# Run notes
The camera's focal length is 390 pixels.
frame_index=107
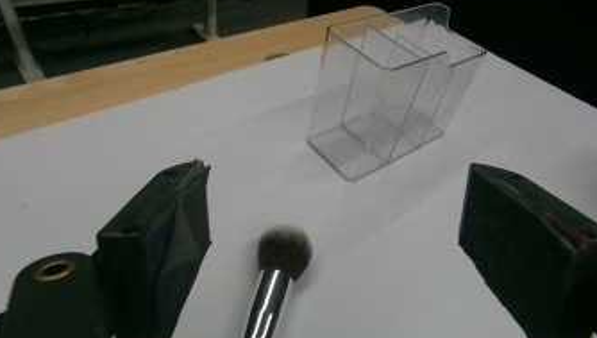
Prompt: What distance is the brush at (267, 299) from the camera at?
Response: 211mm

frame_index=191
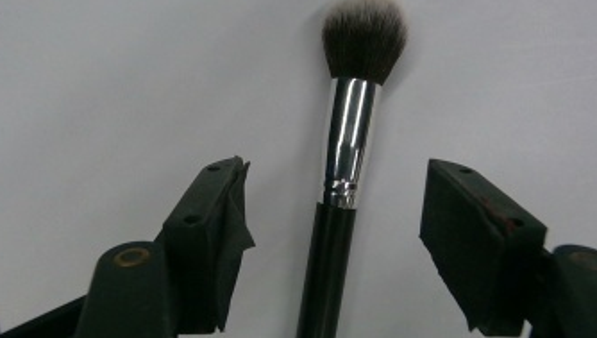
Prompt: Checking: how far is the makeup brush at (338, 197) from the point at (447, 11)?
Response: 94mm

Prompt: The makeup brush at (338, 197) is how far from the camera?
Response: 155mm

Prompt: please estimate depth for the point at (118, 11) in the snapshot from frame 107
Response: 1935mm

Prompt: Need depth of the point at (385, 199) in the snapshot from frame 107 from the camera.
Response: 300mm

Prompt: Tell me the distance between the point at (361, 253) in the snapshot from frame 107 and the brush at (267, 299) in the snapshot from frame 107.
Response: 80mm

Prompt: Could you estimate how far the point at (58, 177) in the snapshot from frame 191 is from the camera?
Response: 179mm

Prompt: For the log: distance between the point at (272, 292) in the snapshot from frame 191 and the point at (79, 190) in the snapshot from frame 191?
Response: 101mm

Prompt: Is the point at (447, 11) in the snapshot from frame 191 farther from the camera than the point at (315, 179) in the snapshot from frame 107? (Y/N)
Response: N

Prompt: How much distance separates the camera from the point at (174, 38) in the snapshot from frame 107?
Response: 1825mm

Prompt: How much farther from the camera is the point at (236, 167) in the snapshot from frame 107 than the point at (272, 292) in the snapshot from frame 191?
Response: 129mm

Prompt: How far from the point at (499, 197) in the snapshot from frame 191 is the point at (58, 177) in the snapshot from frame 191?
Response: 183mm

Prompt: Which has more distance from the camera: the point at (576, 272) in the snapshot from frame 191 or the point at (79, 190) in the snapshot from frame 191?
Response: The point at (79, 190) in the snapshot from frame 191

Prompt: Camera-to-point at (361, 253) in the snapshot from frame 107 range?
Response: 262mm

